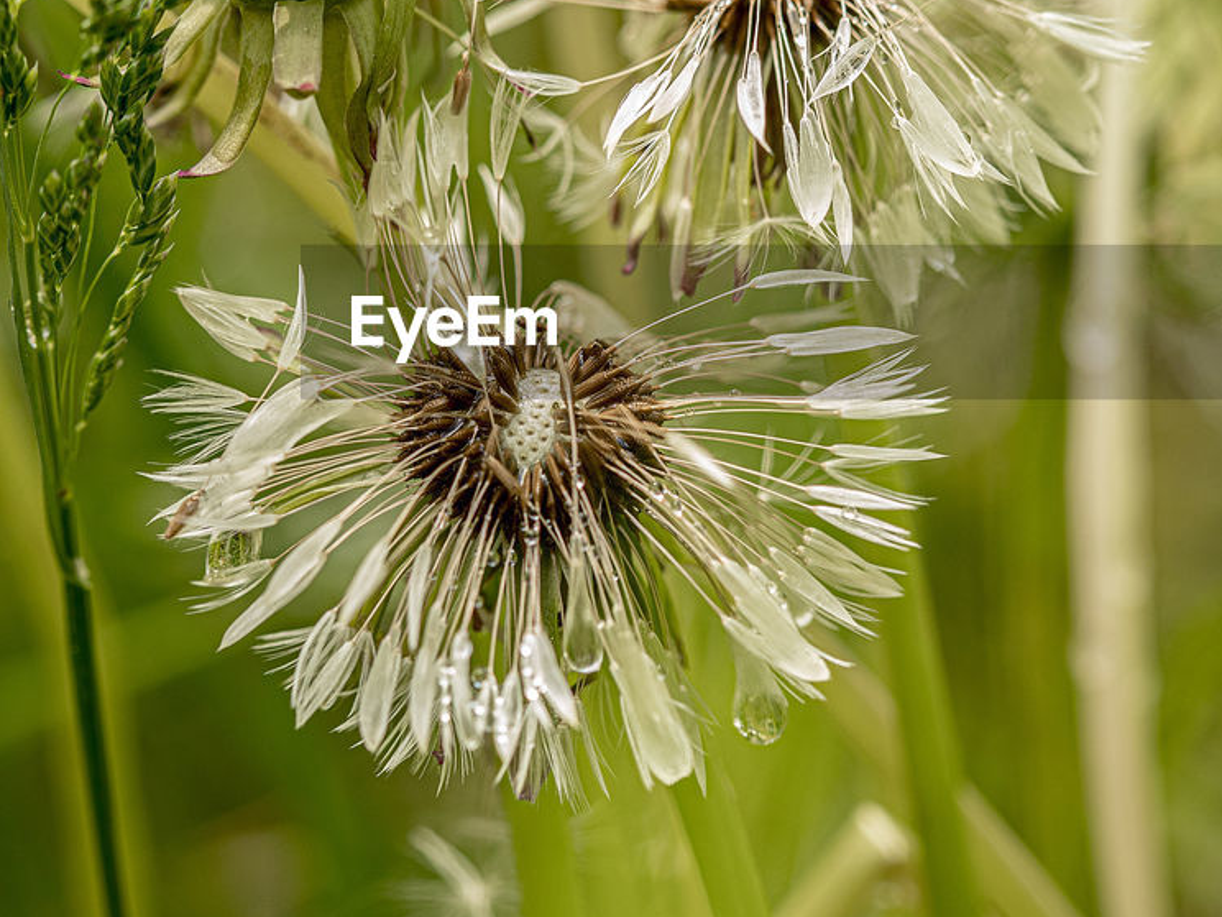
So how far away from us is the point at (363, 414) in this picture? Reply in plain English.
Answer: The point at (363, 414) sits about 4.5 inches away.
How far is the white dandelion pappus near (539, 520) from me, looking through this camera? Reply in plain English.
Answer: Depth: 4.3 inches.
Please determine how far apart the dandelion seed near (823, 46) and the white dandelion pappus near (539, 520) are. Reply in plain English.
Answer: About 1.3 inches, straight-line.
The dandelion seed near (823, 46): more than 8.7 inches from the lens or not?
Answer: no
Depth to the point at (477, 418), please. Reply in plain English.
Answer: Its depth is about 4.4 inches.
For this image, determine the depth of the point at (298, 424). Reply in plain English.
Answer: Roughly 4.3 inches.
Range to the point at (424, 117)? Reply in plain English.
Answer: Close to 4.4 inches.
